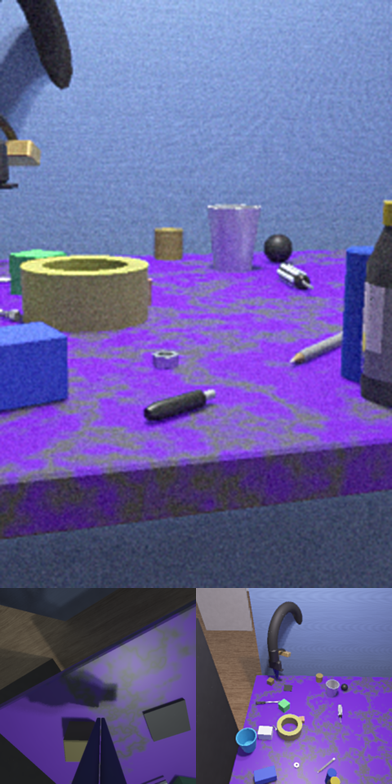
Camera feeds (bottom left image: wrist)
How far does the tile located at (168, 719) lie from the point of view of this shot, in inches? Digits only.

6.0

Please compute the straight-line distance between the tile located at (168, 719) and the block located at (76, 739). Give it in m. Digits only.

0.109

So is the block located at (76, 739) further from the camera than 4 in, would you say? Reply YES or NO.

YES

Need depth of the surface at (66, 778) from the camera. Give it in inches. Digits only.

8.0

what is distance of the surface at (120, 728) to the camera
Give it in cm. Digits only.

16.4

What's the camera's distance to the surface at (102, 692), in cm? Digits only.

14.3

